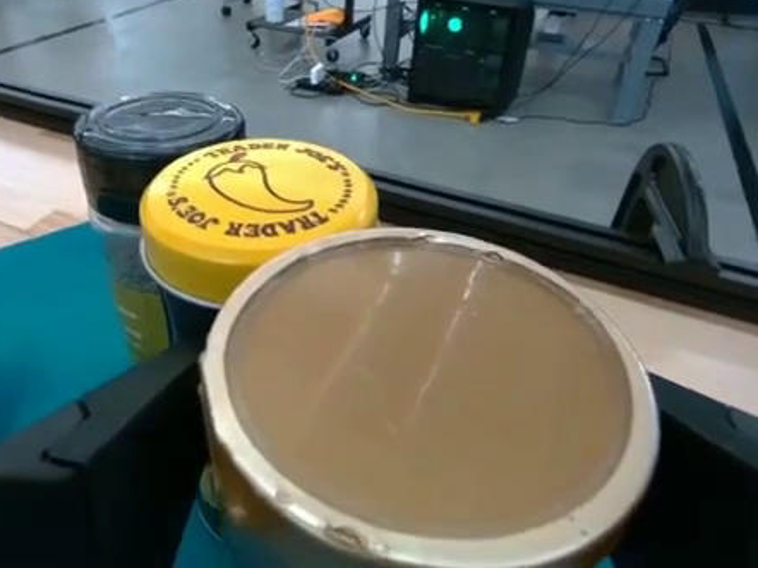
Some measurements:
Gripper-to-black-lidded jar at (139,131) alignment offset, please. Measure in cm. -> That's 5.9 centimetres left and 3.7 centimetres up.
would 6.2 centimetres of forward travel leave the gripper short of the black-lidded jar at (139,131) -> No
